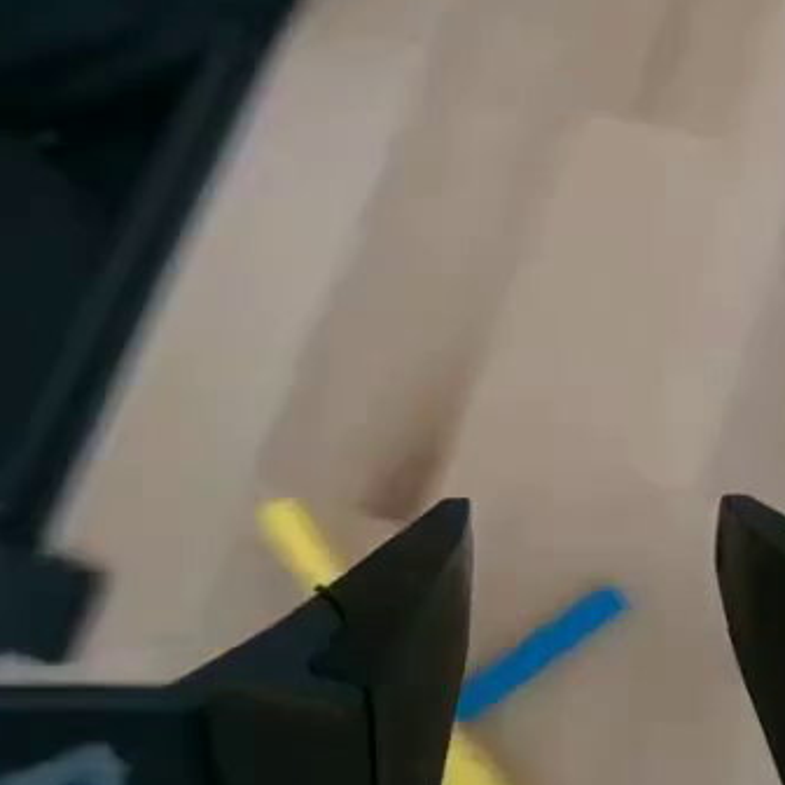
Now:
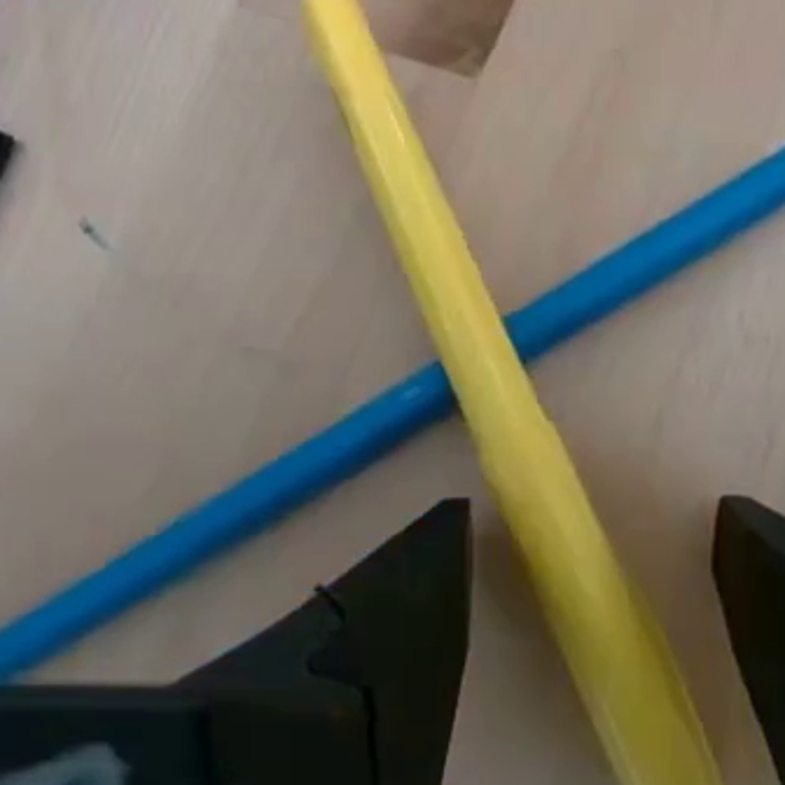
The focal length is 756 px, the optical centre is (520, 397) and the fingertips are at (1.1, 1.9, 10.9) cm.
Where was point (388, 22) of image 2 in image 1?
[350, 491]
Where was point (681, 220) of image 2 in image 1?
[539, 636]
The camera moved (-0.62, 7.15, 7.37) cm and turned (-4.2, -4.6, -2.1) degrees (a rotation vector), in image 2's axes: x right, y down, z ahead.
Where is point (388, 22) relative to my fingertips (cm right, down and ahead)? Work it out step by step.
In image 1: (350, 491)
Lens distortion: small
With the camera's turn undone = (350, 491) rotated by (4.2, 4.6, 2.1) degrees = (411, 429)
Shift in y = 429 − 22 = 407 px
Pixels from centre = 429 − 397 = 32 px
Depth = (focal length × move down − pixels from centre × move ahead) / shift = (756 × 7.15 − 32 × 7.37) / 407 = (5405.4 − 235.84) / 407 = 5169.56 / 407 = 12.7 cm
Right of the camera = (x − centre x) × depth / focal length = (388 − 520) × 12.7 / 756 = -2.2 cm
Down from the camera = (y − centre y) × depth / focal length = (22 − 397) × 12.7 / 756 = -6.3 cm
Offset = (right, down, depth) − fingertips = (-2.2, -6.3, 12.7) − (1.1, 1.9, 10.9) = (-3.3, -8.2, 1.8) cm
Would the fingertips close on that exact spot? no
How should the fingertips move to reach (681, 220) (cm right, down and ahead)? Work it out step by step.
In image 1: (539, 636)
Lens distortion: small
With the camera's turn undone = (539, 636) rotated by (4.2, 4.6, 2.1) degrees = (591, 579)
Shift in y = 579 − 220 = 359 px
Pixels from centre = 579 − 397 = 182 px
Depth = (focal length × move down − pixels from centre × move ahead) / shift = (756 × 7.15 − 182 × 7.37) / 359 = (5405.4 − 1341.34) / 359 = 4064.06 / 359 = 11.3 cm
Right of the camera = (x − centre x) × depth / focal length = (681 − 520) × 11.3 / 756 = 2.4 cm
Down from the camera = (y − centre y) × depth / focal length = (220 − 397) × 11.3 / 756 = -2.6 cm
Offset = (right, down, depth) − fingertips = (2.4, -2.6, 11.3) − (1.1, 1.9, 10.9) = (1.3, -4.5, 0.4) cm
Would the fingertips close on that exact spot? no
